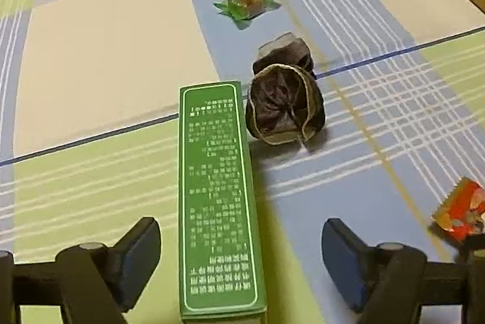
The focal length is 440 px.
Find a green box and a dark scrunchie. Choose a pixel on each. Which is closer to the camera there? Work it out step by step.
Green box: pixel (220, 193), depth ≈ 17.1 cm
Dark scrunchie: pixel (283, 95), depth ≈ 22.4 cm
Depths: 17.1 < 22.4
Closer to the camera: green box
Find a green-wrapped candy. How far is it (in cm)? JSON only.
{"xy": [247, 3], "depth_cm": 32.2}
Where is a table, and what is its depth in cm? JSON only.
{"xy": [78, 76], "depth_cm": 30.2}
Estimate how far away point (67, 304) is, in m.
0.07
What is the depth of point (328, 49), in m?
0.30
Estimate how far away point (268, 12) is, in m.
0.33
